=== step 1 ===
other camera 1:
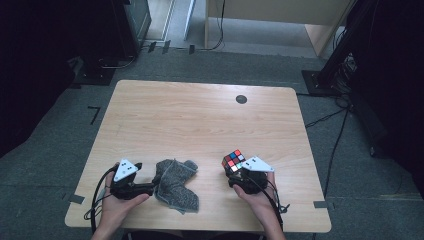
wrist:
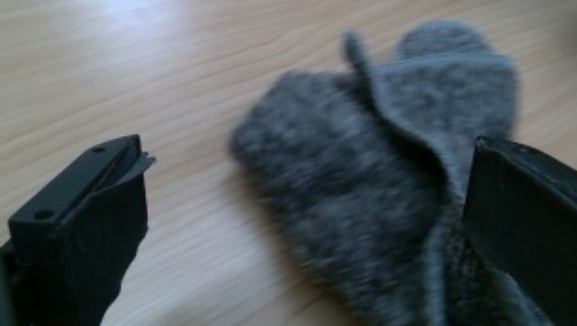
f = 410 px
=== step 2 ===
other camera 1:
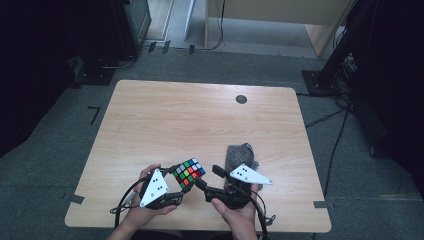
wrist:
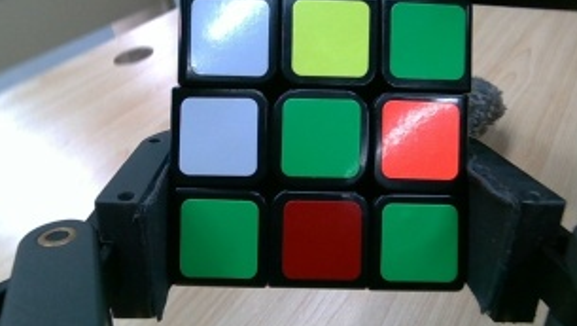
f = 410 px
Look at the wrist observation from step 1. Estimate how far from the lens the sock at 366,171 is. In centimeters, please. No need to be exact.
14cm.

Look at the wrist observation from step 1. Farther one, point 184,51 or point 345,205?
Point 184,51, I'd say.

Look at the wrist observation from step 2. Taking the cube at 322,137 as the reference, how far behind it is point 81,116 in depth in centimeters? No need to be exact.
30cm behind.

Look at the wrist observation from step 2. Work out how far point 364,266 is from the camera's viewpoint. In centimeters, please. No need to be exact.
8cm.

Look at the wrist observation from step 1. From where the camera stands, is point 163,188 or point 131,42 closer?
Point 163,188.

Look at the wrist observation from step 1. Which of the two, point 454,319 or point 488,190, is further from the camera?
Point 454,319, by depth.

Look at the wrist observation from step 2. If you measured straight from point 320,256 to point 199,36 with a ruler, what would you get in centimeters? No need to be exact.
Around 5cm.

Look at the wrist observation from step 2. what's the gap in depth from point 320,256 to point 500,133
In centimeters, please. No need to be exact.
Around 20cm, I think.

